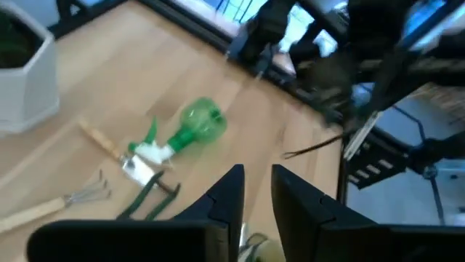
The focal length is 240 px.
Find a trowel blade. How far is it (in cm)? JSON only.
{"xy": [136, 168], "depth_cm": 41.4}
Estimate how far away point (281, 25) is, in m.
0.587
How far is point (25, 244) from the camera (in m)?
0.311
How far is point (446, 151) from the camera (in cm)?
63.6
